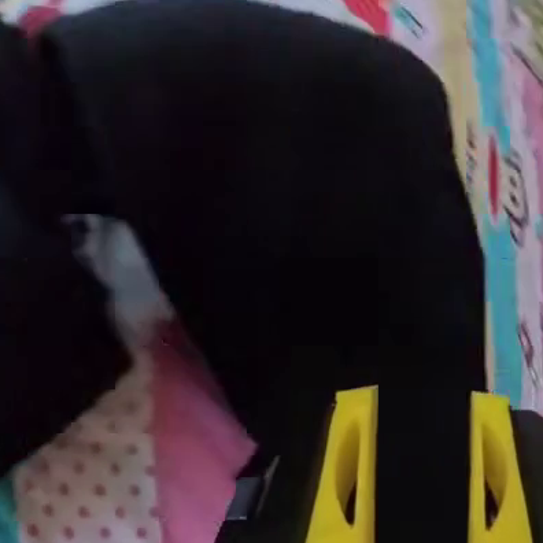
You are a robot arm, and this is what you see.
striped cartoon-monkey sheet position in the image:
(532,143)
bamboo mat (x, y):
bamboo mat not found
